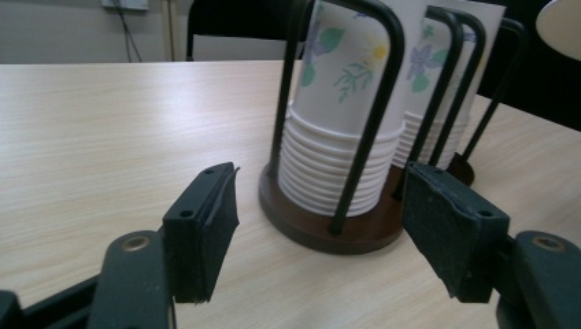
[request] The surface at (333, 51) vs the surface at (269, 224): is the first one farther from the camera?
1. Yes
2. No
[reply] 2
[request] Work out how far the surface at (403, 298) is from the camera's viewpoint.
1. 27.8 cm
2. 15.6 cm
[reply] 2
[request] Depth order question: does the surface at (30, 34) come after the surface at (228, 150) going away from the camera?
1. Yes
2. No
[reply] 1
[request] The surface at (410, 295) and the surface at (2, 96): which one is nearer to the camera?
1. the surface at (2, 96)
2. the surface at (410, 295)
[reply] 2
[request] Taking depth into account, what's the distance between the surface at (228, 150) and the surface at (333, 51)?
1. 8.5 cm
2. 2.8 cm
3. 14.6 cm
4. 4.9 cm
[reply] 3
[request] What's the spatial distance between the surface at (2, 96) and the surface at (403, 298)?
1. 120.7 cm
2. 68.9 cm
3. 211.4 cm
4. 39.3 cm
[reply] 4
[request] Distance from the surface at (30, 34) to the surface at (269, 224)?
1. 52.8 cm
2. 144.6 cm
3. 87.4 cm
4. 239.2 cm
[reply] 2
